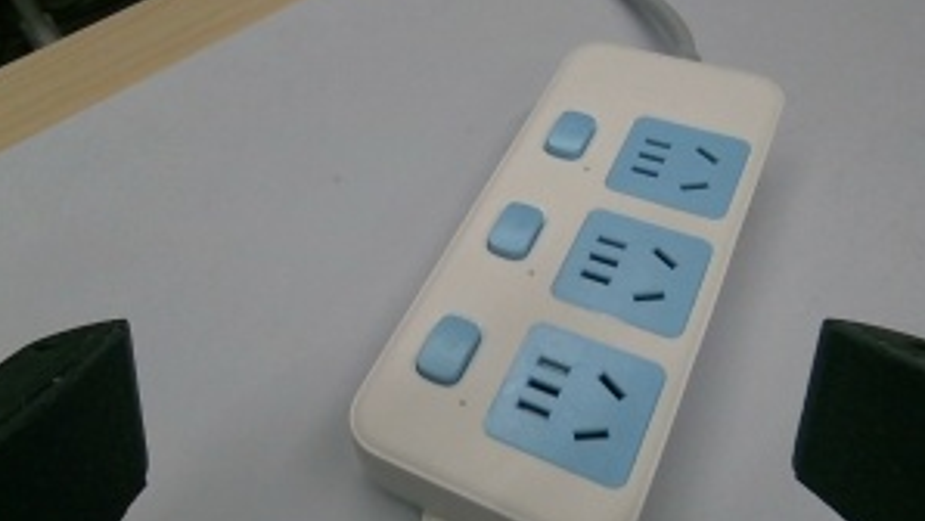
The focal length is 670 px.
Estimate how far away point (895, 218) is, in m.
0.217
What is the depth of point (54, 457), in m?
0.073
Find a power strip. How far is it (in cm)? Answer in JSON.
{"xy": [569, 289], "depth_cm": 17.8}
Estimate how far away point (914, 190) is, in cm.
22.2
